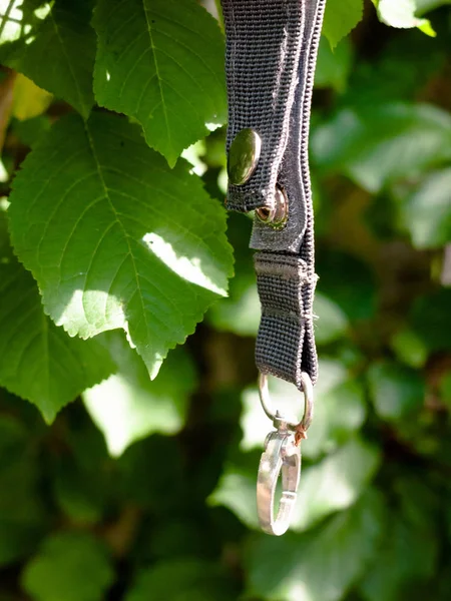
Question: What distance is there between the metal rivet at <244, 156> and the oval key ring at <281, 461> in millimeters? A rough figure will do.
Answer: 75

Question: Give the depth of the metal rivet at <244, 156> relative to the camera. [millimeters] A rough figure will do.
Answer: 268

Question: how wide the sunlit leaf at <117, 235> is in millimeters? A rough figure will do.
Answer: 50

Question: Depth of the oval key ring from the viewer in millimeters? A rough figure will do.
Answer: 283

Question: The metal rivet at <244, 156>, length end to end in millimeters? A rough figure will do.
Answer: 13

